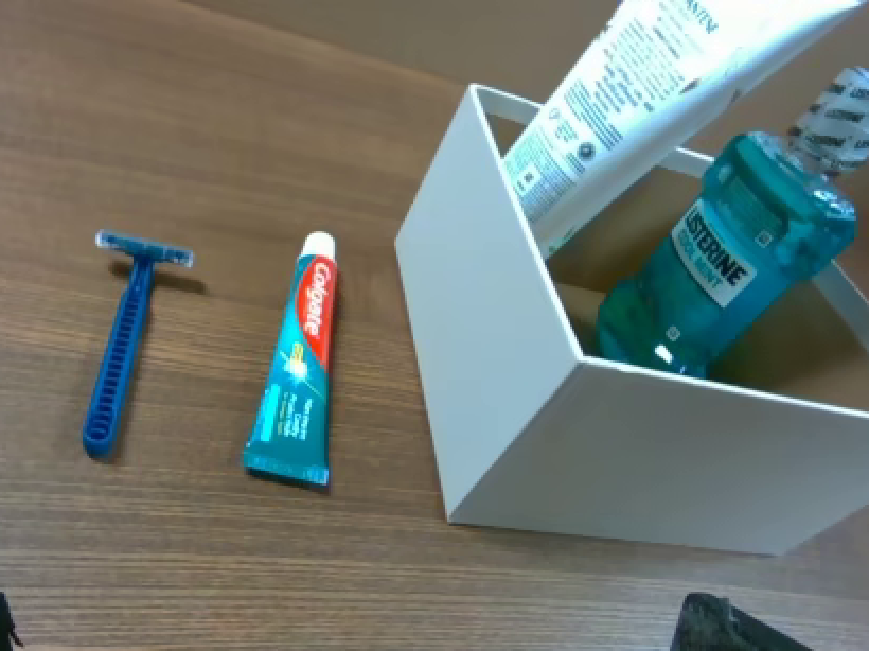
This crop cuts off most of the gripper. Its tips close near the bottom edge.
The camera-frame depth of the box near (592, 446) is 24.8 cm.
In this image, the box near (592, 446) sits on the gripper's right.
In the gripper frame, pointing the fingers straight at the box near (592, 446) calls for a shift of 8.9 cm to the right and 5.8 cm down.
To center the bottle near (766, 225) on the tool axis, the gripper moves 18.8 cm to the right and 0.1 cm up.
